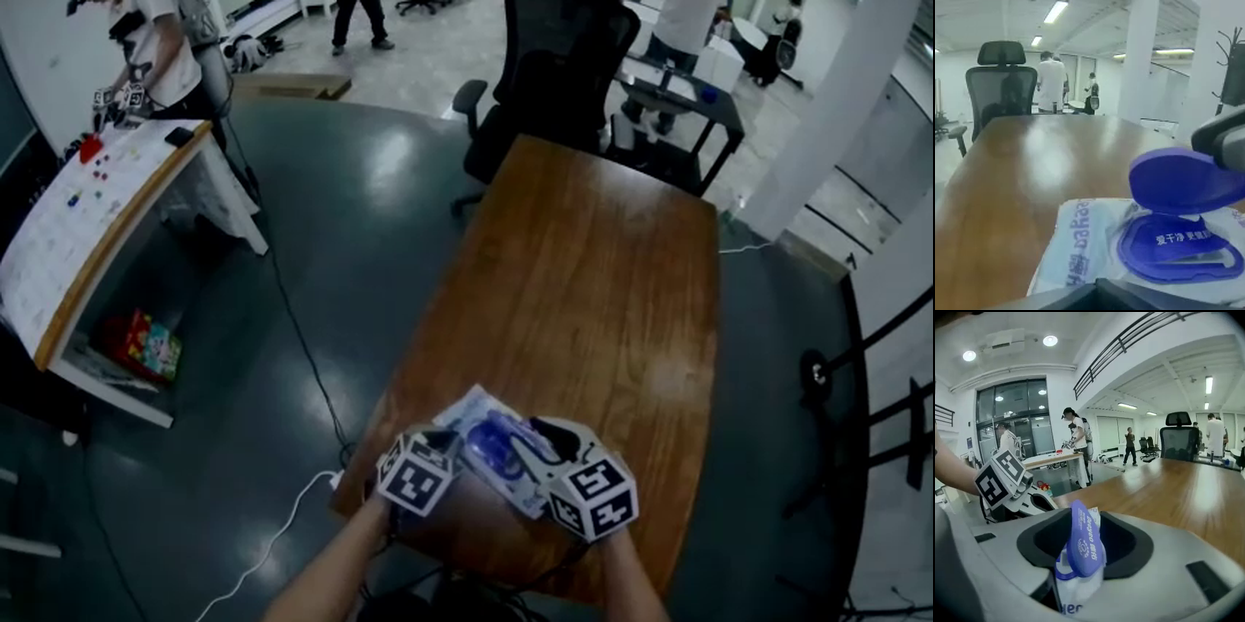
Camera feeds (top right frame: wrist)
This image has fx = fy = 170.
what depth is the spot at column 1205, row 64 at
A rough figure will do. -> roughly 7 ft
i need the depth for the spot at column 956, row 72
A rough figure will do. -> roughly 15 ft
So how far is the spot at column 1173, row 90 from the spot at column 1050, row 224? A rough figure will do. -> roughly 11 ft
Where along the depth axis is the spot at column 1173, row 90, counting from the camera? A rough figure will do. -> roughly 9 ft
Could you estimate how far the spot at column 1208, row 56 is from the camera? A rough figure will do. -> roughly 6 ft
